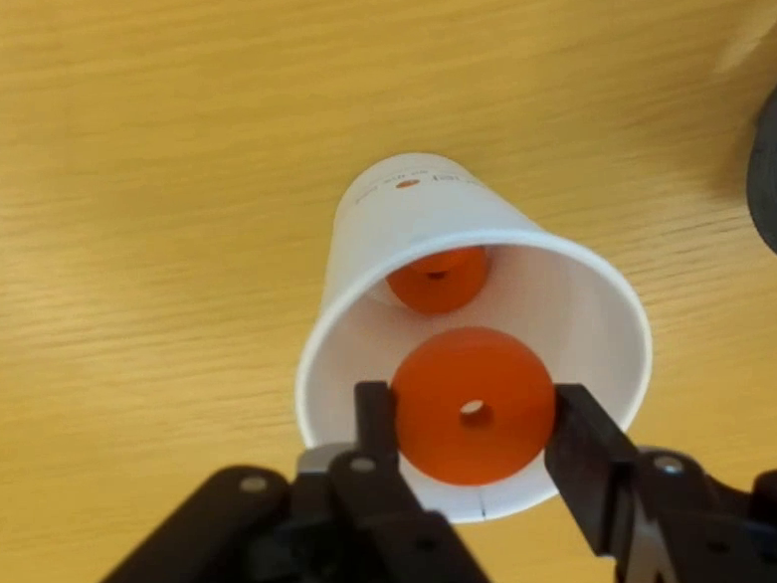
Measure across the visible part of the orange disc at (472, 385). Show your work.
True size ≈ 3.5 cm
Endpoints: (467, 327), (482, 484)
Apparent size = √((482 − 467)² + (484 − 327)²) = 158 px
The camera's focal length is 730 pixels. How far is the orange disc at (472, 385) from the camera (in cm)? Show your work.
Depth = focal length × true size ÷ apparent size = 730 × 3.5 ÷ 158 = 16.2 cm
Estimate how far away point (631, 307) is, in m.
0.173
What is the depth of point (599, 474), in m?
0.137
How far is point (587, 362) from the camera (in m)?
0.205
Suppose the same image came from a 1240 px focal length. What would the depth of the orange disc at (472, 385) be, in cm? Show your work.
Depth = focal length × true size ÷ apparent size = 1240 × 3.5 ÷ 158 = 27.5 cm
